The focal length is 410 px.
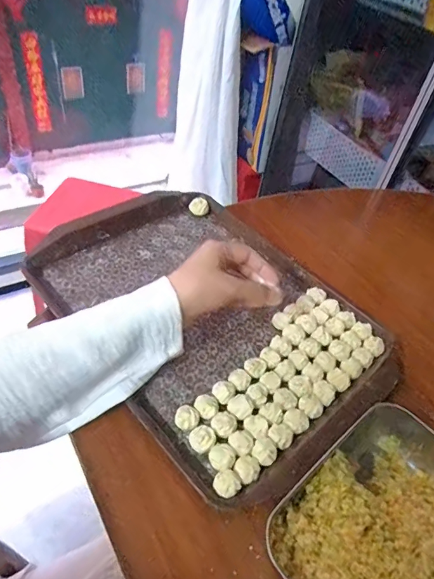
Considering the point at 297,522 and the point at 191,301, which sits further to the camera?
the point at 191,301

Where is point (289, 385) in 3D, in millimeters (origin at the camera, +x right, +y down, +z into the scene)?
(76, 102, 436)

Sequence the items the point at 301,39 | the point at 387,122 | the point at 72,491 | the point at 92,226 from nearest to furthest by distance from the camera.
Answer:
the point at 92,226 → the point at 72,491 → the point at 301,39 → the point at 387,122

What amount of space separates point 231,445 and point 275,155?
115.8cm

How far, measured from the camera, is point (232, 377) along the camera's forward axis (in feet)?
1.410

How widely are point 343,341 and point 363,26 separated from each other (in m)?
1.053

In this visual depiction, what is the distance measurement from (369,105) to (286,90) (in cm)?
25.9

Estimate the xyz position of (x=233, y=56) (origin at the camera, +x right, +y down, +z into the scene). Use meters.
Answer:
(0.048, -0.663, 1.174)

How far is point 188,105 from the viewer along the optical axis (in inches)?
52.35

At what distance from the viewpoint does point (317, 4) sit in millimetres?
1099

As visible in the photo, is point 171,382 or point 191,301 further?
point 171,382

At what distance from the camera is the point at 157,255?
0.569 m

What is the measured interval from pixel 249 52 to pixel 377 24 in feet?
1.156

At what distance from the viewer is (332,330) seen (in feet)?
1.628

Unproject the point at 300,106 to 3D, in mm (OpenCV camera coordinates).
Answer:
(259, -567, 1282)

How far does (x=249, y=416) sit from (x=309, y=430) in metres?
0.059

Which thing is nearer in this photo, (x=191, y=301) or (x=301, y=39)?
(x=191, y=301)

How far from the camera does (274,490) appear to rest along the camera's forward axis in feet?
1.157

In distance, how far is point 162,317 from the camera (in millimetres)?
372

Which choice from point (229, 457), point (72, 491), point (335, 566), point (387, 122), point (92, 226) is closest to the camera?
point (335, 566)

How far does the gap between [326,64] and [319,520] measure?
1245 millimetres

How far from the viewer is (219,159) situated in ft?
4.372

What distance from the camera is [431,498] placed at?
374 millimetres
